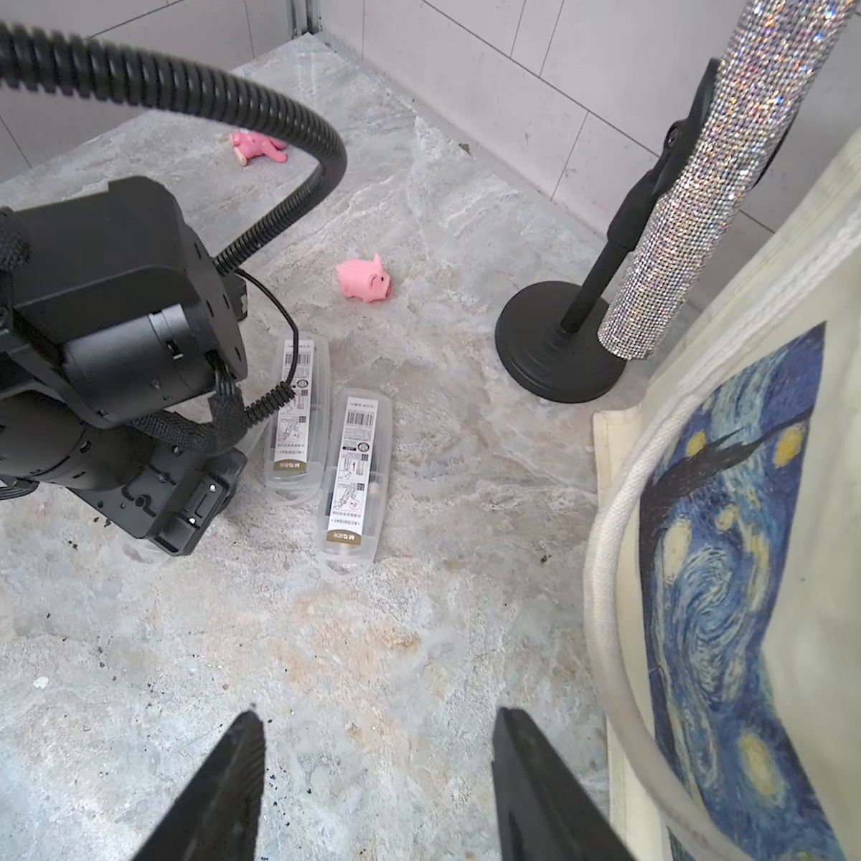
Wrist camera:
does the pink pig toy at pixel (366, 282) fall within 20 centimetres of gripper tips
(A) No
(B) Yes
A
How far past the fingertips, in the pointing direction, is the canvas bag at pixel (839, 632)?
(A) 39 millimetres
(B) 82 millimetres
A
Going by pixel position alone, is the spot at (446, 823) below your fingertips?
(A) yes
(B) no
A
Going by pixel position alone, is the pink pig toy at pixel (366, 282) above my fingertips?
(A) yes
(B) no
A
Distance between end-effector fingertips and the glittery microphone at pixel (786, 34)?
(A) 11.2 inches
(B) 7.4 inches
A
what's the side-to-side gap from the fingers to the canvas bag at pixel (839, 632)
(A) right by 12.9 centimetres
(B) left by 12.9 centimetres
A
